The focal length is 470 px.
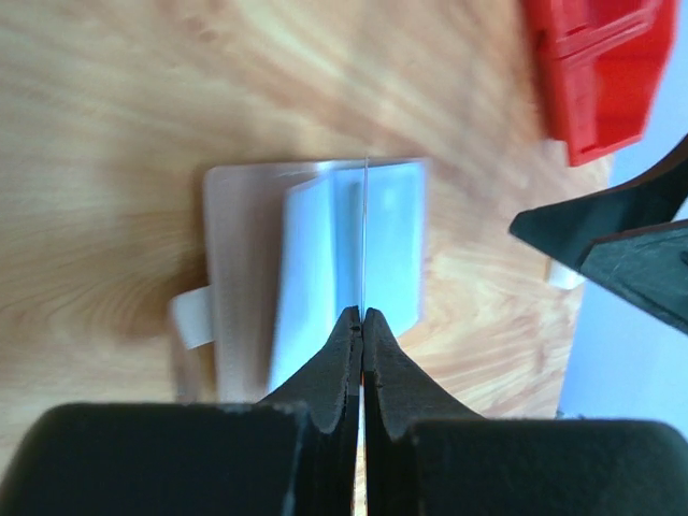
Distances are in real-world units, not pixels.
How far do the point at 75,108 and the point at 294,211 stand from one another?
88mm

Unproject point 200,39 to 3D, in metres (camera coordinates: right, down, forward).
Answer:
(-0.049, -0.075, 0.161)

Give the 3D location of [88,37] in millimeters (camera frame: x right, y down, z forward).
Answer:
(-73, -63, 135)

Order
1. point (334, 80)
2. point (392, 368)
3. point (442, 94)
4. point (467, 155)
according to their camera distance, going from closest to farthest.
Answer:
point (392, 368) → point (334, 80) → point (442, 94) → point (467, 155)

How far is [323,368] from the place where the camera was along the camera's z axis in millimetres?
95

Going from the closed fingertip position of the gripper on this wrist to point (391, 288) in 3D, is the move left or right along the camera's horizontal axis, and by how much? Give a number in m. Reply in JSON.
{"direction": "right", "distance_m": 0.022}

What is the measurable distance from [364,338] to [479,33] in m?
0.27

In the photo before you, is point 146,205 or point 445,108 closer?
point 146,205

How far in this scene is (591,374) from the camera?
0.72 meters

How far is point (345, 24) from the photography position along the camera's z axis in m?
0.21

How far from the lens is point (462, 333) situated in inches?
14.70

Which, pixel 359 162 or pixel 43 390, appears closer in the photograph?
pixel 43 390

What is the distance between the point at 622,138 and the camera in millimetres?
412

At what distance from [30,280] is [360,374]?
10.3cm

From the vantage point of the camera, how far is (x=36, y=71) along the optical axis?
128 mm

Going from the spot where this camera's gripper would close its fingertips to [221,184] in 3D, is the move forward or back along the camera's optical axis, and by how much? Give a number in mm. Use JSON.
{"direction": "forward", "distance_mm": 28}

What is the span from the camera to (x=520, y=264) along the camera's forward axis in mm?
451

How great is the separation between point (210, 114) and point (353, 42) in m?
0.09

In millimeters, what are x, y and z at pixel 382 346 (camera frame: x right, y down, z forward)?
(9, 21, 108)

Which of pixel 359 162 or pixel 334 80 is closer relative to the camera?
pixel 334 80

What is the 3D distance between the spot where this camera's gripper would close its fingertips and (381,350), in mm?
44

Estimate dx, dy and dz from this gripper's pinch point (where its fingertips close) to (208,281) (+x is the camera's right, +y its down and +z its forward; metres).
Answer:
(-0.058, -0.010, 0.032)

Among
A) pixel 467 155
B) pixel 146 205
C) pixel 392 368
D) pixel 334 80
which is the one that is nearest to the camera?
pixel 392 368

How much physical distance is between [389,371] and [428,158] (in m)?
0.21

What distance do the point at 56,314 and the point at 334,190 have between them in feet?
0.40

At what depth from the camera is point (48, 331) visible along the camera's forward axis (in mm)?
141

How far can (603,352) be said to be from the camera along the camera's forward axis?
71.0 centimetres
